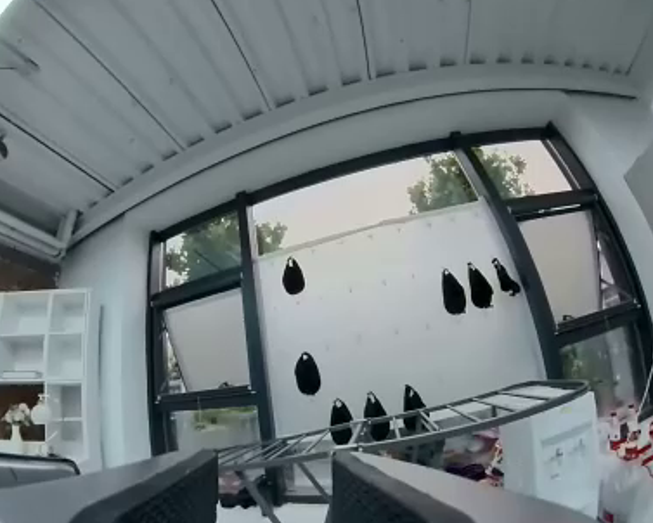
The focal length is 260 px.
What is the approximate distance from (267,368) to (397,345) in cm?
78.5

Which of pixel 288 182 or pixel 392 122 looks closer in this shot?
pixel 392 122

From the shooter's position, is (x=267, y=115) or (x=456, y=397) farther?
(x=267, y=115)

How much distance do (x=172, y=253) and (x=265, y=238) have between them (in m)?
0.917

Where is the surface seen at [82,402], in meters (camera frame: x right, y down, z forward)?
(-1.465, 0.796, 0.991)

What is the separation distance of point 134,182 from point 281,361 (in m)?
1.874

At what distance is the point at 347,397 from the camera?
1362mm

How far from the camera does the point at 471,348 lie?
4.523 ft

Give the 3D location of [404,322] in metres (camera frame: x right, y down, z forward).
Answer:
(0.459, 0.341, 1.498)

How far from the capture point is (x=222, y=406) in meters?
1.355

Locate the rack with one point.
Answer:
(442, 409)

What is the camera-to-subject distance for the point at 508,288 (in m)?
1.457

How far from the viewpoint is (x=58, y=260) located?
1.710 metres

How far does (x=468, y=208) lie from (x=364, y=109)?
926 millimetres

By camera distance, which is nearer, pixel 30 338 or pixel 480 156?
pixel 30 338

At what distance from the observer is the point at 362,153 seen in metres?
1.972

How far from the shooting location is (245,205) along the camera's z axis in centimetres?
195.3

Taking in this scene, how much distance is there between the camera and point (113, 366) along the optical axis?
1.293 m
